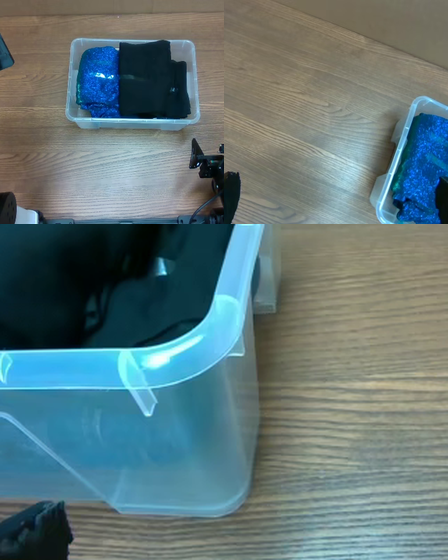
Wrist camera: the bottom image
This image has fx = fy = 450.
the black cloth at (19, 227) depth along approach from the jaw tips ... 135 mm.
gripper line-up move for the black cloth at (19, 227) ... 117 mm left / 43 mm up.
